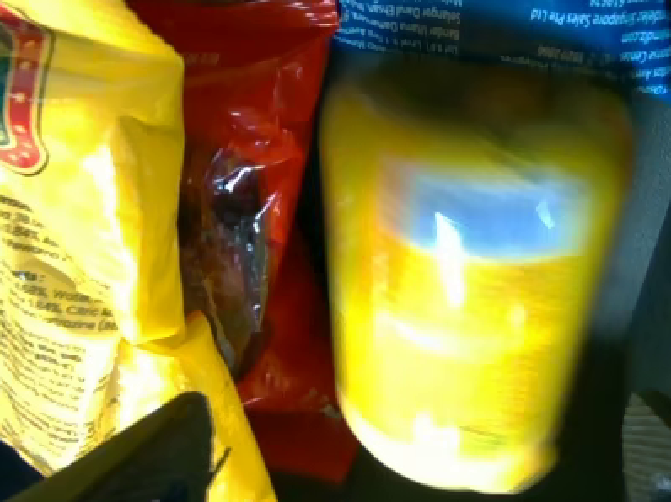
Seen from the wrist camera, the blue packet at [602, 5] is offset from the fingertips by 0.029 m right.
The planar move that aligns the end effector with the yellow snack packet at [32, 133] is 0.045 m left and 0.055 m up.
The up/down move of the end effector in its own frame that lines it up with the blue packet at [602, 5] is 0.068 m up.
Depth-wise, along the approach, the blue packet at [602, 5] lies in front of the fingers by 0.019 m.
